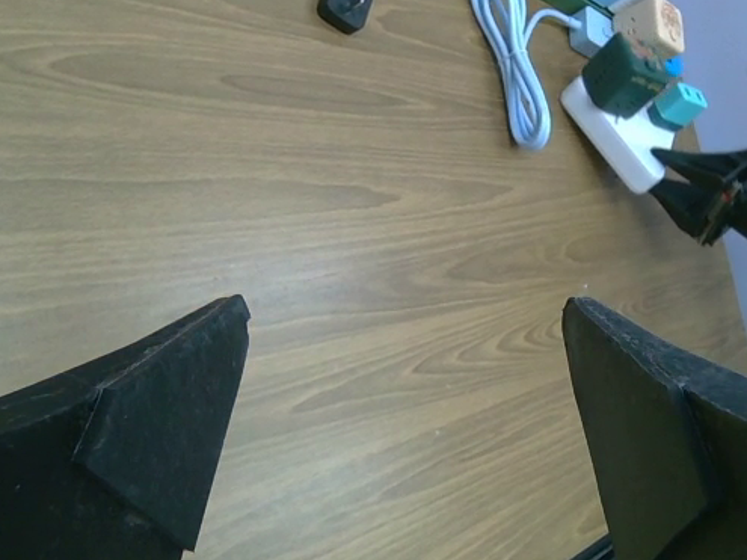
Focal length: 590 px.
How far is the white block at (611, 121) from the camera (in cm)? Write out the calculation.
Physical size ≈ 13.1 cm
Edge pixels: (572, 82), (663, 172)
Size in the image = √((663 - 572)² + (172 - 82)²) = 128 px
Distance from the camera = focal length × physical size / size in the image = 590 × 13.1 / 128 = 60.4 cm
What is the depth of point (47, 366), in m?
0.285
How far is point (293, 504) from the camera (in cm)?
34.8
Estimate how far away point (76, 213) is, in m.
0.307
